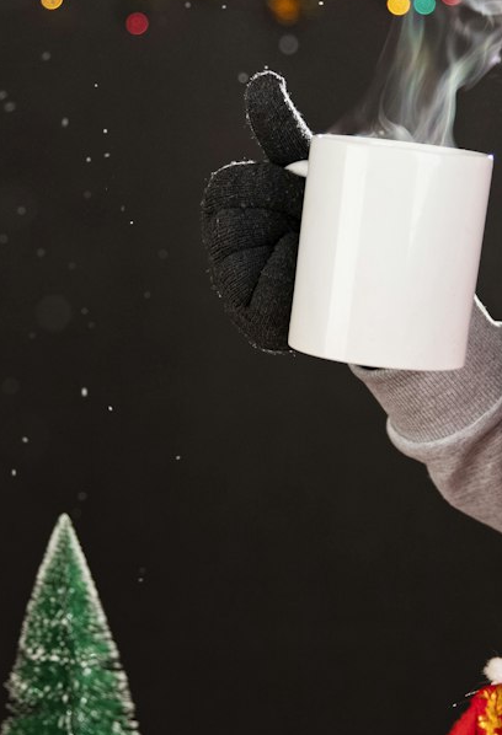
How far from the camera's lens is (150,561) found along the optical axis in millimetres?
2064

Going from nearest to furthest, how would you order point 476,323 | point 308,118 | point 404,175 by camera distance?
point 404,175 → point 476,323 → point 308,118

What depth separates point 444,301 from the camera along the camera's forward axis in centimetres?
84

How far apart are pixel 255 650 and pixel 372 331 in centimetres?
132

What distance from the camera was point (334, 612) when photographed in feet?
6.83

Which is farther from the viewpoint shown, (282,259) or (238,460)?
(238,460)

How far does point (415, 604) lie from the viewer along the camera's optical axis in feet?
6.82

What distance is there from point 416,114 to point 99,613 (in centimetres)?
66

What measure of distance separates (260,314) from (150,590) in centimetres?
121

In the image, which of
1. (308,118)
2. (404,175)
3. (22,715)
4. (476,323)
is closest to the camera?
(404,175)

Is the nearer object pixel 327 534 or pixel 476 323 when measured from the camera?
pixel 476 323

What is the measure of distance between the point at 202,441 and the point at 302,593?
0.24 meters

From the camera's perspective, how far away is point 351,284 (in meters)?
0.83

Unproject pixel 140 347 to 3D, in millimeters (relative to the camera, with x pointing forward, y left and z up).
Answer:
(2014, 143, 27)

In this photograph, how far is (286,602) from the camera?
2077mm

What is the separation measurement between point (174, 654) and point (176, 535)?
0.53 ft

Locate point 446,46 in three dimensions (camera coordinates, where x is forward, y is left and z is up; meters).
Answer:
(1.01, -0.13, 0.21)

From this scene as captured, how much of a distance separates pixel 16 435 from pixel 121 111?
45cm

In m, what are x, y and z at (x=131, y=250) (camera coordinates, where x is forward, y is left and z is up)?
(1.99, 0.15, 0.15)

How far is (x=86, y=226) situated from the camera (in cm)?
199

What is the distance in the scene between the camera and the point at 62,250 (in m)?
2.00

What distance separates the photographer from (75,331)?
2013mm

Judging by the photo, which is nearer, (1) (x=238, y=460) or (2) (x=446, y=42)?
(2) (x=446, y=42)
